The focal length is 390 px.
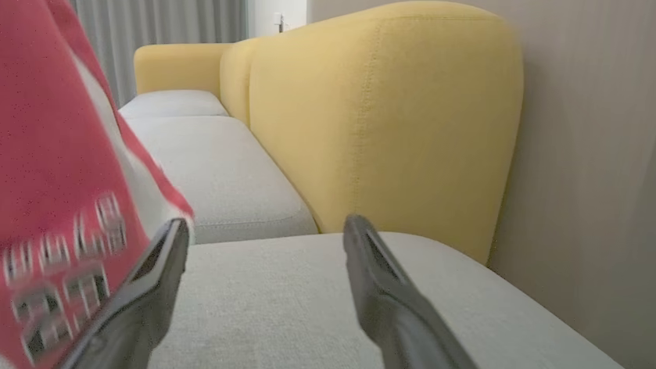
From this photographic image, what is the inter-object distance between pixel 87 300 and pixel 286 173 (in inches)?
32.64

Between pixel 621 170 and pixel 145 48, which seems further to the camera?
pixel 145 48

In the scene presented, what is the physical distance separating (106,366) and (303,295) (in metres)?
0.324

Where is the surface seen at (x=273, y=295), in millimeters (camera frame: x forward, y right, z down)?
(365, -53, 107)

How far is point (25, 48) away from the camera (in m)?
0.117

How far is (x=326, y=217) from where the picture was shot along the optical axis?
72.0cm

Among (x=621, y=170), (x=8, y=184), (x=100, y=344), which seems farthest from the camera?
(x=621, y=170)

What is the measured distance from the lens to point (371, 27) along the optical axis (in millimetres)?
623

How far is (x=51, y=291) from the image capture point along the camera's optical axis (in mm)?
126

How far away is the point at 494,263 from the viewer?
80.7 cm

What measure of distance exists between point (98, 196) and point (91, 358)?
0.094 metres

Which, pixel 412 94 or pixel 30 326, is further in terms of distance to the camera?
pixel 412 94

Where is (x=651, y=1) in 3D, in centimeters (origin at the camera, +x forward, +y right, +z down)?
(53.8, 39.9, -22.7)

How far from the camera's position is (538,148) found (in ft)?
2.319

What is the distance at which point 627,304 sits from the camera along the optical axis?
0.617 m

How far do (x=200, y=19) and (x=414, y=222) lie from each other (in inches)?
129.81

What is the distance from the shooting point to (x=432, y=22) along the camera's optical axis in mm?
618

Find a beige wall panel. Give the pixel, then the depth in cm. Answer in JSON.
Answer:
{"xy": [619, 82], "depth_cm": 58.3}
